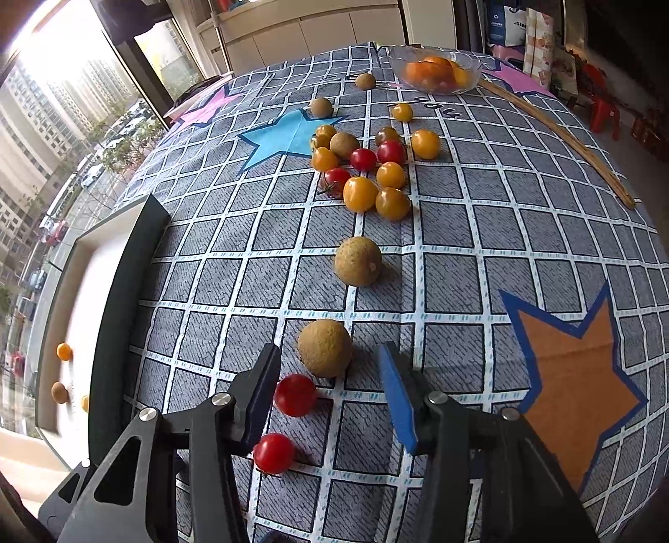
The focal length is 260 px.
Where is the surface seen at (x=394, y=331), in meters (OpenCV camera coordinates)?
(0.035, 0.024, 0.130)

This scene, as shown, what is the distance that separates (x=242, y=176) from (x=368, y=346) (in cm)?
20.0

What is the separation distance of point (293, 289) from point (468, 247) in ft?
0.365

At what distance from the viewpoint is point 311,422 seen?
0.387ft

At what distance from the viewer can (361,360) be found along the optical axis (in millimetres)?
126

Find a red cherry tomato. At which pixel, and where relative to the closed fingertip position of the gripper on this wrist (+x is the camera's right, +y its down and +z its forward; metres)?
[295,395], offset (-0.016, 0.014, -0.019)

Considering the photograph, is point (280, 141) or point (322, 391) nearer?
point (322, 391)

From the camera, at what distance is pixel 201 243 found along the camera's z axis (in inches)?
7.77

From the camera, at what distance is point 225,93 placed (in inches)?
16.75

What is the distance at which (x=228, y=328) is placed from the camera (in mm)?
154

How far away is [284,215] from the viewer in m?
0.187

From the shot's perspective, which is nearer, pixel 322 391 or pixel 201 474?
pixel 201 474

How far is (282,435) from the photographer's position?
0.108 m

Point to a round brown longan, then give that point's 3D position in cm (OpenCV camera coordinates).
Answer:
(325, 347), at (-0.1, 2.8, 11.2)

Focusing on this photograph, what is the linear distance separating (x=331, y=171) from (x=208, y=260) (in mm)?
113

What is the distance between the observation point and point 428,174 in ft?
0.568

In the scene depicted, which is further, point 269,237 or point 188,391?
point 269,237

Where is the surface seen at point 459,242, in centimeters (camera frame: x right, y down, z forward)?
(8.1, -2.7, 14.3)

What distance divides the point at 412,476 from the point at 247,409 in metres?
0.085
